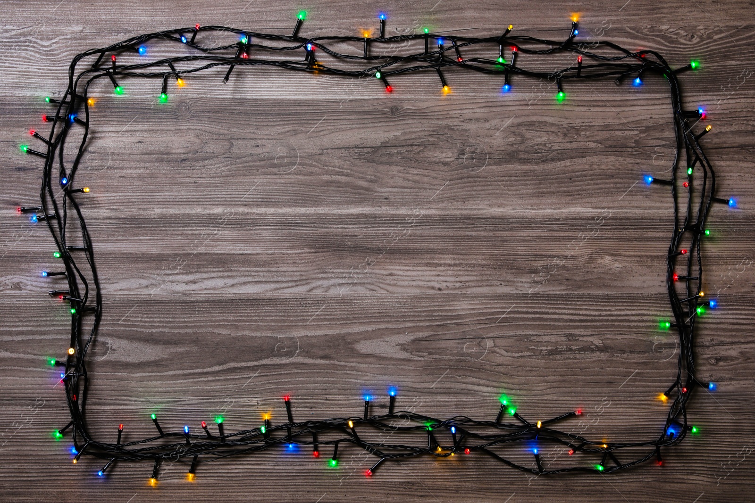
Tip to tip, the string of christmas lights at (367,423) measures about 80.0 cm.
